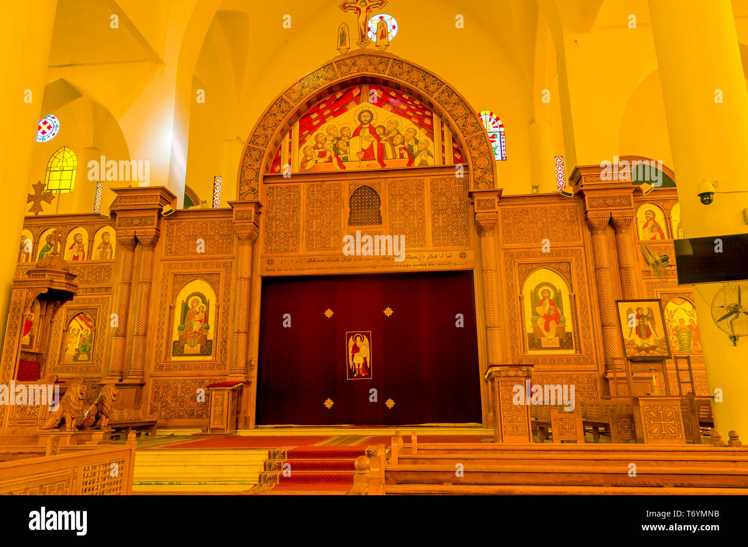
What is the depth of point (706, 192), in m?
6.582
